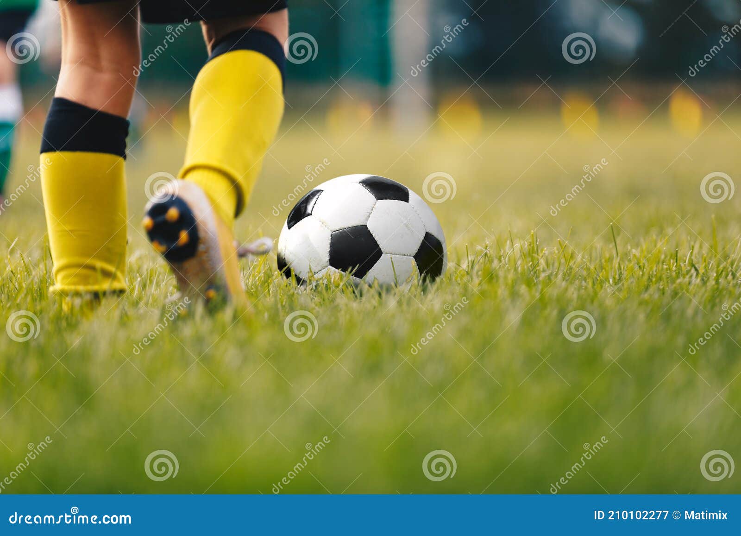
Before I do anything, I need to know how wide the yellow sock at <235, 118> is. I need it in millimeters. 111 millimeters
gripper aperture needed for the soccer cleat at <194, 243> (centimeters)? 8 centimeters
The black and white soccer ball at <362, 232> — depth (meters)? 1.55 meters
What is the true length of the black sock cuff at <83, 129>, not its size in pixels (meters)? 0.10 meters
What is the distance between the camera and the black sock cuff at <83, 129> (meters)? 1.40 meters
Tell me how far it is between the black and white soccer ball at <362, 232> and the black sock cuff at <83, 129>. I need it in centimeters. 40 centimeters
